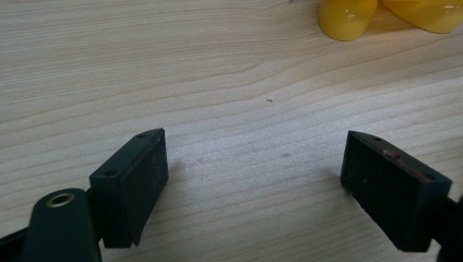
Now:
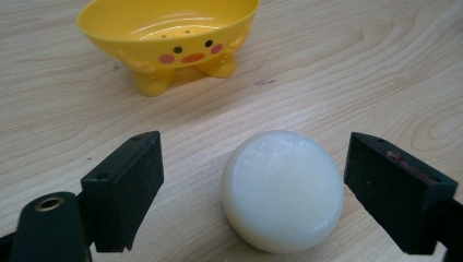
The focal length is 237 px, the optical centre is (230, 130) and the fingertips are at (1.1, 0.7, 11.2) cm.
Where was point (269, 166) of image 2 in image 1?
out of view
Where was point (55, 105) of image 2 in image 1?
[224, 30]
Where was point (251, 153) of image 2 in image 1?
out of view
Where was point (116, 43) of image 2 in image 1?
out of view
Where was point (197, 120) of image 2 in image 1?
[408, 82]
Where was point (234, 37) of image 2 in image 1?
out of view
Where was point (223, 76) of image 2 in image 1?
[440, 32]
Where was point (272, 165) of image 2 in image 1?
out of view
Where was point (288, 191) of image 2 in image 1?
out of view
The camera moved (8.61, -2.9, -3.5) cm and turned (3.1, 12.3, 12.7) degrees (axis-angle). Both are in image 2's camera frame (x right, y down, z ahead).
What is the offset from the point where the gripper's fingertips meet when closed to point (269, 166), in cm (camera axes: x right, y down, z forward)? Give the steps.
Same point in image 1: out of view, so can't triangulate
Estimated depth ≈ 12.7 cm
Right of the camera = (x - centre x) · depth / focal length = (269 - 230) · 12.7 / 237 = 2.1 cm
Down from the camera = (y - centre y) · depth / focal length = (166 - 130) · 12.7 / 237 = 1.9 cm
From the fingertips = (right, down, depth) - fingertips = (2.1, 1.9, 12.7) - (1.1, 0.7, 11.2) = (1.0, 1.2, 1.5) cm
Would closing now pinch that exact spot? maybe
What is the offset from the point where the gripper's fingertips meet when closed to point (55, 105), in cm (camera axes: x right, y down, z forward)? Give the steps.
Same point in image 1: (224, 30)
Lens distortion: small
With the camera's turn undone = (224, 30) rotated by (-3.1, -12.3, -12.7) degrees = (152, 51)
Shift in x = 152 - 55 = 97 px
Pixels from centre = 152 - 230 = -78 px
Depth = (focal length · move right - pixels from centre · move ahead) / shift = (237 · 8.61 - (-78) · (-3.5)) / 97 = (2040.57 - 273) / 97 = 1767.57 / 97 = 18.2 cm
Right of the camera ≈ -13.6 cm
Down from the camera ≈ -2.0 cm
From the fingertips = (right, down, depth) - fingertips = (-13.6, -2.0, 18.2) - (1.1, 0.7, 11.2) = (-14.7, -2.7, 7.0) cm
Would closing now pinch that exact spot? no
